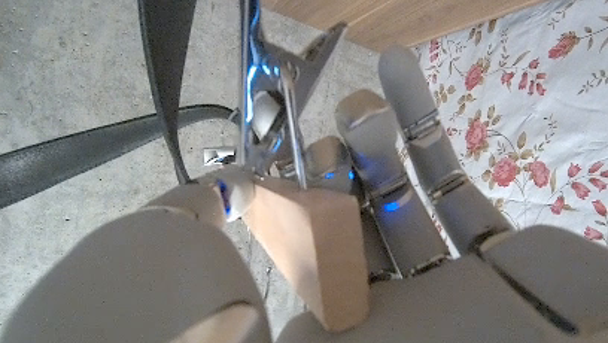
How far off is the spot at pixel 547,158 from the spot at pixel 227,39?
(1) 110.1 cm
(2) 71.5 cm
(3) 169.7 cm
2
Do you think the spot at pixel 362,57 or the spot at pixel 27,15 is closer to the camera?
(1) the spot at pixel 362,57
(2) the spot at pixel 27,15
2
What's the camera depth reading for the spot at pixel 109,172?
(1) 12.4 cm
(2) 42.5 cm
(3) 23.0 cm
(4) 78.6 cm
4
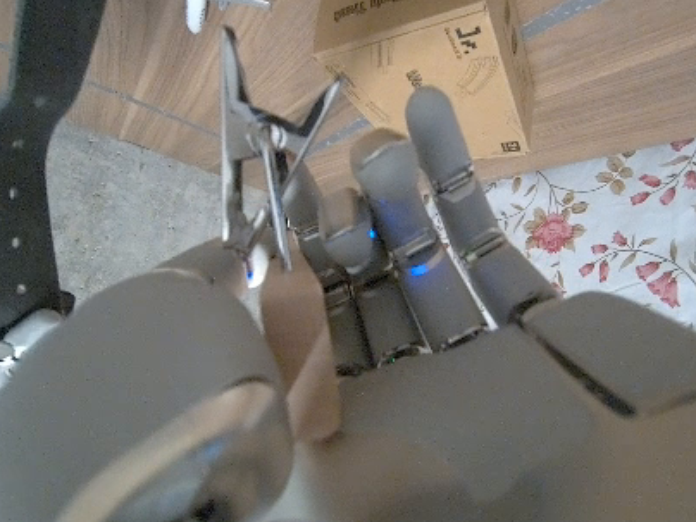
How far off is the spot at pixel 2,38 from the spot at pixel 364,78?
(1) 27.9 cm
(2) 15.0 cm
(3) 8.1 cm
(4) 51.7 cm
4
Do you think the spot at pixel 600,188 or the spot at pixel 68,164 is closer to the camera?
(1) the spot at pixel 68,164
(2) the spot at pixel 600,188
2
What's the camera depth reading for the spot at pixel 357,78?
(1) 3.9 cm
(2) 8.0 cm
(3) 33.5 cm
(4) 16.4 cm
3
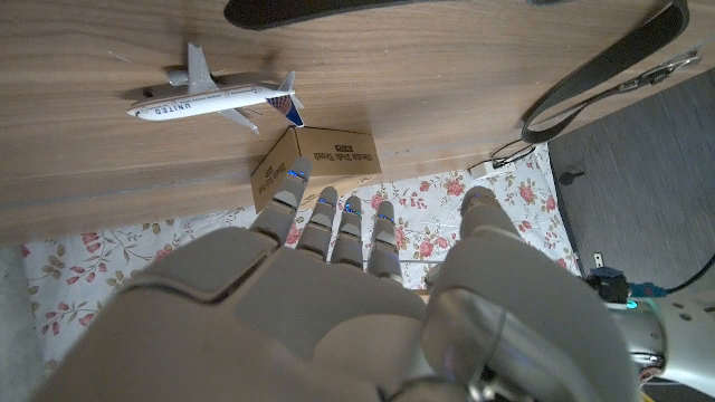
How far off is the spot at pixel 577,184 from the toy plane at 216,95?
(1) 55.7 cm
(2) 113.8 cm
(3) 27.2 cm
(4) 232.7 cm
4
Do you think the toy plane at 216,95 or the spot at pixel 577,184 is closer to the camera?
(1) the spot at pixel 577,184
(2) the toy plane at 216,95
2
What's the camera depth reading for the spot at pixel 218,16?
(1) 11.3 cm
(2) 16.7 cm
(3) 7.6 cm
(4) 5.2 cm
2
